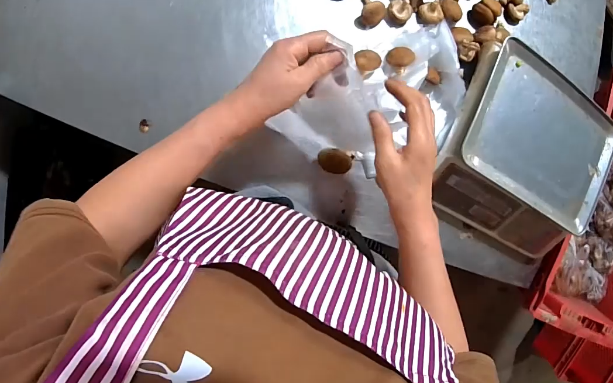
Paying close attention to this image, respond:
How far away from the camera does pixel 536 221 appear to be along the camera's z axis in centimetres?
58.9

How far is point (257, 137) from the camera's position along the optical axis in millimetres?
614

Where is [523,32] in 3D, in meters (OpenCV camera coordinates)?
(0.445, -0.323, 0.586)

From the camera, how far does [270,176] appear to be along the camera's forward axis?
62.9 cm

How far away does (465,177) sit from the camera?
1.799 ft

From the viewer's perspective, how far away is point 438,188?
58.4 cm

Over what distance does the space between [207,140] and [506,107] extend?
458mm

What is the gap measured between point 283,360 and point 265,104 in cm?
24.9

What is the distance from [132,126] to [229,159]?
197 millimetres

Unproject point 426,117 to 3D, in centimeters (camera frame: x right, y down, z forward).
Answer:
(13.4, -8.2, 38.2)

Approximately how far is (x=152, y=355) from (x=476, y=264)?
658 millimetres

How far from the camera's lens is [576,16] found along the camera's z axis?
0.56m

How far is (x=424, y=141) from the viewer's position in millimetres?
373

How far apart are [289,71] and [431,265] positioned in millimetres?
266

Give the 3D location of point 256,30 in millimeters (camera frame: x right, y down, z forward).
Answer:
(-89, -278, 576)

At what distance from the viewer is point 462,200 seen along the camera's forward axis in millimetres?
584

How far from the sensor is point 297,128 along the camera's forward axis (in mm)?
596

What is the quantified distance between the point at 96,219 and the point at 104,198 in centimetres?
2.2
